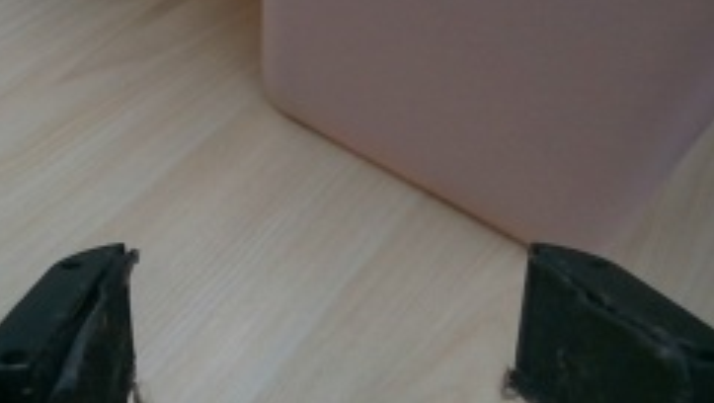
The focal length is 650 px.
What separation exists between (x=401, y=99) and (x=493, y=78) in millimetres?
36

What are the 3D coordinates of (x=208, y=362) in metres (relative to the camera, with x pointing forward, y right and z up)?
(0.189, -0.045, -0.049)

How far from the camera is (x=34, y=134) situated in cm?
23.9

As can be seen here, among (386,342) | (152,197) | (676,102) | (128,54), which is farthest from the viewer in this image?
(128,54)

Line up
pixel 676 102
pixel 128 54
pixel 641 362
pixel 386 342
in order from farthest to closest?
pixel 128 54, pixel 386 342, pixel 676 102, pixel 641 362

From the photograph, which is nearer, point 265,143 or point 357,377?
point 357,377

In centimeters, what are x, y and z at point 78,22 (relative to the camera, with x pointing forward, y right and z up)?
(28.9, -12.9, 8.3)

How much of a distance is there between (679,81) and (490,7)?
52mm

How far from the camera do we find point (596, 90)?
18.6cm

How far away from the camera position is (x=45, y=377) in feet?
0.216

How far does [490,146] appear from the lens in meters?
0.217

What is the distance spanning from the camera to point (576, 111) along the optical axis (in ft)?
0.636

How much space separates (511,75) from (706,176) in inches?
5.05

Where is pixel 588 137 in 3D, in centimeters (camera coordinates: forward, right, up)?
(19.7, 6.6, 1.8)

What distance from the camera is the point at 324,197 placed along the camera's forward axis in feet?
0.789

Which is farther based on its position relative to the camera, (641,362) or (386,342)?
(386,342)

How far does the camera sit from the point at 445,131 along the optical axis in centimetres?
22.4

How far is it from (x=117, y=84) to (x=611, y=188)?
19.2cm

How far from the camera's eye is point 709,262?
249 millimetres

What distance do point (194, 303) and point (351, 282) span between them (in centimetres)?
5.3

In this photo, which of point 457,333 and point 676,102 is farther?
point 457,333

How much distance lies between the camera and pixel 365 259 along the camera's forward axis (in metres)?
0.224

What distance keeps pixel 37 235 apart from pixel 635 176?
0.191m
